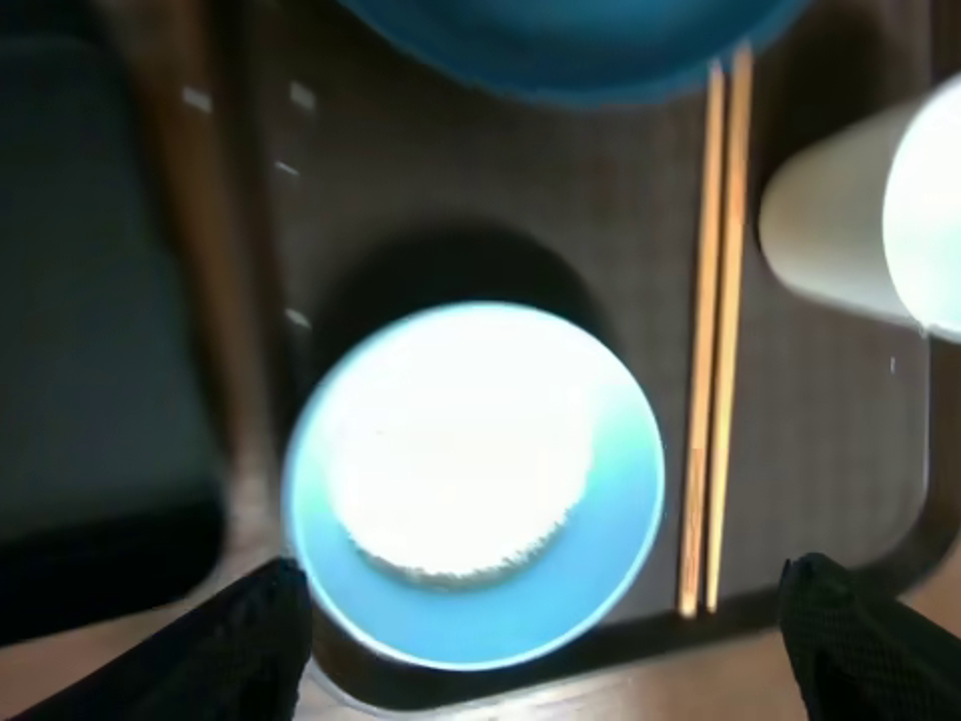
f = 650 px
The black tray near (401, 157) is the target; the vertical direction the bowl near (481, 627) needs to travel in the image is up.
Horizontally, the white cup falls on this side of the gripper in the photo: right
Which way the bowl near (481, 627) moves to reach the white cup, left or right in the image: right.
The white cup lies, in relation to the black tray near (401, 157), on the right side of it in the image.
Toward the white cup, the bowl near (481, 627) must move in the image in this vertical direction: up.
